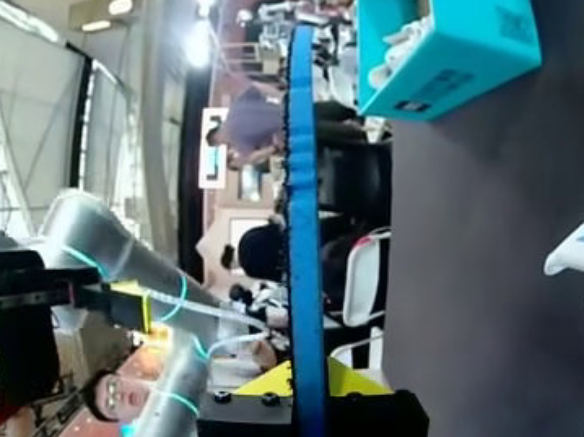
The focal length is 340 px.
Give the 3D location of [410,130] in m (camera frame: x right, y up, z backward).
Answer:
(0.266, 0.201, -0.725)

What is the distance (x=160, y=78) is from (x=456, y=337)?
6.877m

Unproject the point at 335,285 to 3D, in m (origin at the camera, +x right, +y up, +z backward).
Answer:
(0.201, -0.306, -1.544)

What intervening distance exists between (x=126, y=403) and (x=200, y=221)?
6600 mm

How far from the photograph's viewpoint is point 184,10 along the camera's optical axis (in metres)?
5.359

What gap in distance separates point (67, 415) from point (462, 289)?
231.10 inches

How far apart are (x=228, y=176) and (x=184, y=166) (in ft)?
3.365

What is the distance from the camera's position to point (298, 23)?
3.974m

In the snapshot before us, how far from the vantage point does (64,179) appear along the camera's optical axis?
541.5 centimetres

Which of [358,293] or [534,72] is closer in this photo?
[534,72]

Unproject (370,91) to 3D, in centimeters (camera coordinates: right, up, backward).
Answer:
(14.9, 24.9, -62.5)

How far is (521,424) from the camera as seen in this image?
28.2 centimetres

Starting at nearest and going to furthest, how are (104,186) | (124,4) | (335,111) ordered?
1. (335,111)
2. (124,4)
3. (104,186)

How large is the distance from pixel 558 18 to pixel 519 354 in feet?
1.278

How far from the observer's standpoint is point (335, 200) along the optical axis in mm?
2032

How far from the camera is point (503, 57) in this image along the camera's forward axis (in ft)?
0.951

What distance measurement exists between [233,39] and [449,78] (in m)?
6.155

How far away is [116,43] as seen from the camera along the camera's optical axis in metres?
5.504

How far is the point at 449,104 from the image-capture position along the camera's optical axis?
487 mm

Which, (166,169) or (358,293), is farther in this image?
(166,169)

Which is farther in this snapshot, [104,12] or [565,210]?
[104,12]

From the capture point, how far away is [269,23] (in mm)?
4016

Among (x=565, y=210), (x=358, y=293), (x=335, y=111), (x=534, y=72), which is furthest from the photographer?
(x=335, y=111)
